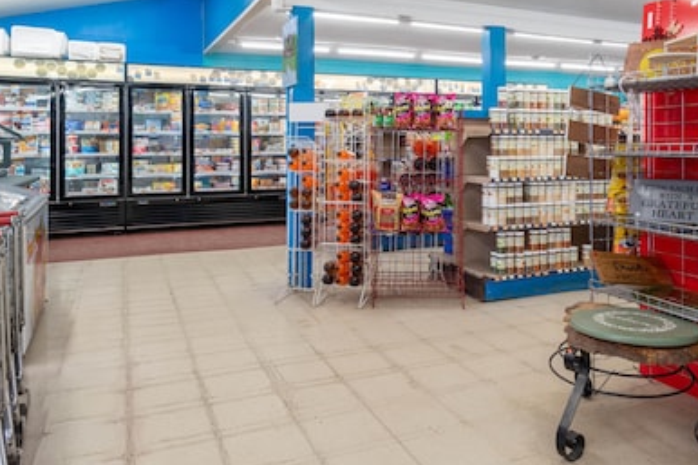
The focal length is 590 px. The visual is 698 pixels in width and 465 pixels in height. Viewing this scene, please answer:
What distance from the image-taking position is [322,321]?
477 cm

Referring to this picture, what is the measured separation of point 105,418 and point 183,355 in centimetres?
92

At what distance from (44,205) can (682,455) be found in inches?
189

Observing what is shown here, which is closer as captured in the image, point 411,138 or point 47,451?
point 47,451

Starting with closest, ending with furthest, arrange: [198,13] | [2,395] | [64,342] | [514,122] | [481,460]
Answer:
1. [2,395]
2. [481,460]
3. [64,342]
4. [514,122]
5. [198,13]

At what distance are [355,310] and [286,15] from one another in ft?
10.9

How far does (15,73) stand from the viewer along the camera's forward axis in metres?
8.45

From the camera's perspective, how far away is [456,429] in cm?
287

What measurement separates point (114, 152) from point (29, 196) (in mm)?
4926

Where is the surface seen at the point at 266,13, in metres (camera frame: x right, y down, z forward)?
(-0.93, -2.53, 6.70)

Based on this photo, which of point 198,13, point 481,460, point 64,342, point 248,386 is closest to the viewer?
point 481,460

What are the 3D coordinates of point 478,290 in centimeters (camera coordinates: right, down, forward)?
(120, 52, 534)

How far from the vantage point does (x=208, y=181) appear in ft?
32.2

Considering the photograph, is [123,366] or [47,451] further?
[123,366]

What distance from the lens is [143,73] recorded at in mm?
9047

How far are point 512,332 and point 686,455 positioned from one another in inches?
72.1

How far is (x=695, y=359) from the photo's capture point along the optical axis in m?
2.30

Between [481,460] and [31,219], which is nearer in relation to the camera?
[481,460]

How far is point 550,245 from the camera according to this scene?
544 centimetres

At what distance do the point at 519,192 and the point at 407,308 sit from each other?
147 cm

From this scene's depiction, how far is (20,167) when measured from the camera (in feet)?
24.6

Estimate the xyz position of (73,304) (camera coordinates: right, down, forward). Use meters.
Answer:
(-2.36, 0.61, 5.38)

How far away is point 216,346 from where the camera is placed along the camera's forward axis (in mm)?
4226
